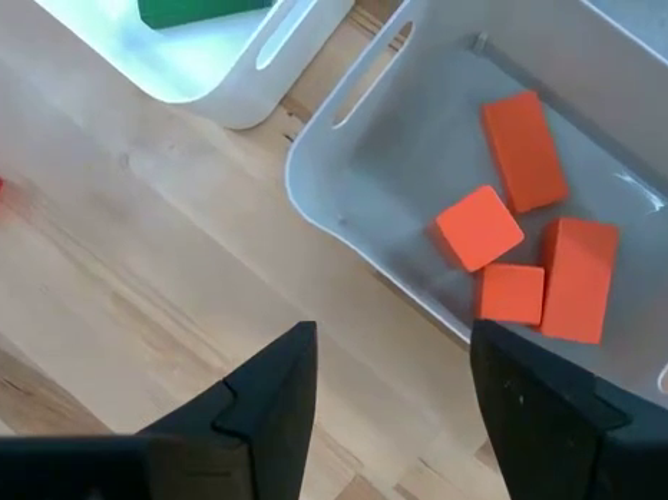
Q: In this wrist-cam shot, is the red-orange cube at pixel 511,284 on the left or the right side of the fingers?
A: From what I can see, right.
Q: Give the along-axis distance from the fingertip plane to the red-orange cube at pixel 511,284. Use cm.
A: That'd be 11.8cm.
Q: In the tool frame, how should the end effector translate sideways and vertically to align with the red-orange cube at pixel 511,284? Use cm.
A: Move the gripper 6.8cm right and 3.8cm down.
